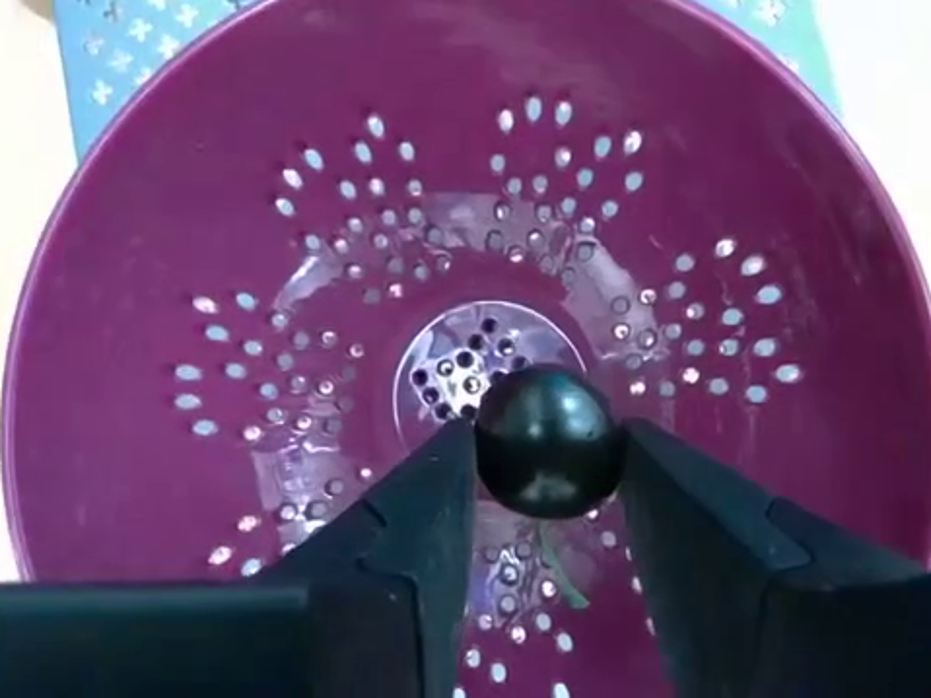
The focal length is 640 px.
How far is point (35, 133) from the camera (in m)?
0.348
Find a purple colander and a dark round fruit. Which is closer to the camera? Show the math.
Purple colander: pixel (463, 251), depth ≈ 15.3 cm
Dark round fruit: pixel (545, 436), depth ≈ 9.9 cm
Comparison: 9.9 < 15.3
Closer: dark round fruit
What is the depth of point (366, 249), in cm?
15.2
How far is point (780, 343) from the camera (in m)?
0.123
